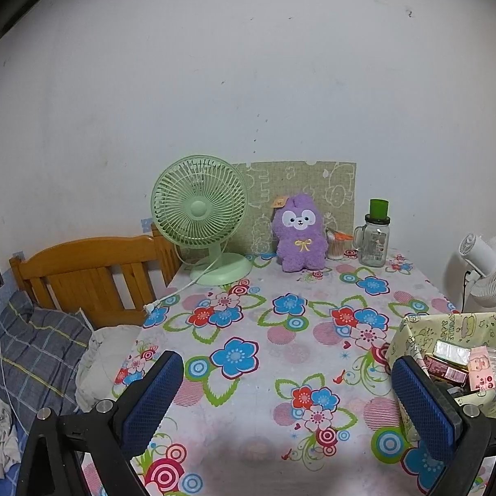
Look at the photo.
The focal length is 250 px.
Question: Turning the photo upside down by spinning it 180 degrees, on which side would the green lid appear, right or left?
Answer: Left.

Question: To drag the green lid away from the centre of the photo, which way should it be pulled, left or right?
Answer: Right.

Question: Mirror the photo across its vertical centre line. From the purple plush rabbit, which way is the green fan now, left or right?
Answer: Right.

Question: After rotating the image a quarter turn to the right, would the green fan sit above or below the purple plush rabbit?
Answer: Above.

